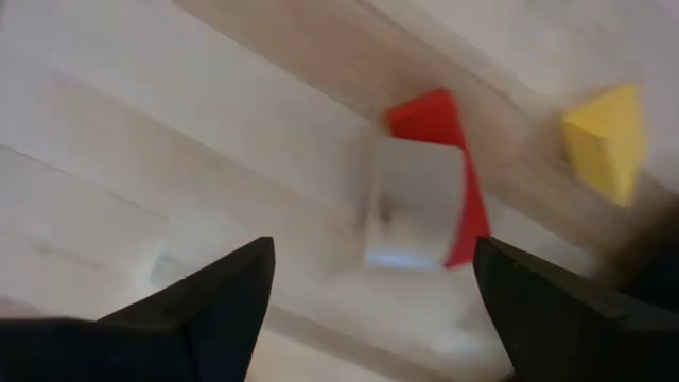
### The yellow block — how wide is it in reality?
About 34 mm.

### Camera distance of the yellow block?
About 137 mm.

